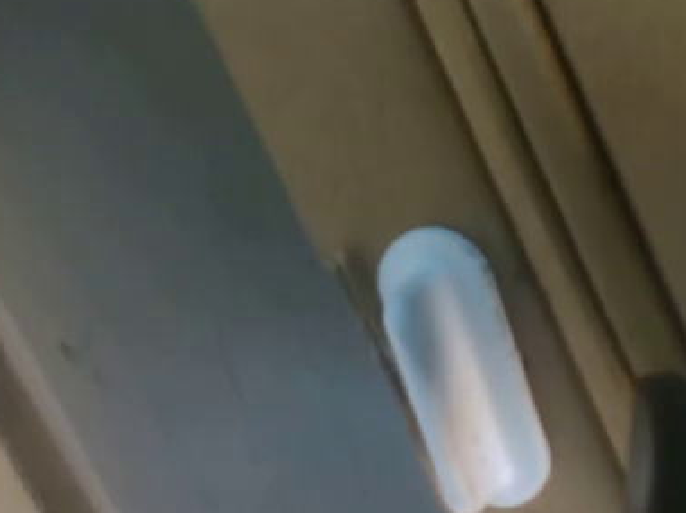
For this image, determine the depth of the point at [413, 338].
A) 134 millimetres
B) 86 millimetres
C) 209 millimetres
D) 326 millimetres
A
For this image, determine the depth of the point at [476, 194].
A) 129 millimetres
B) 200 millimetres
A
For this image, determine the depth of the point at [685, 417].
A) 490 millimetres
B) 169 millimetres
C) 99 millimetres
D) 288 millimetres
C
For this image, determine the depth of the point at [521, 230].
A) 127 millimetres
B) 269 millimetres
A
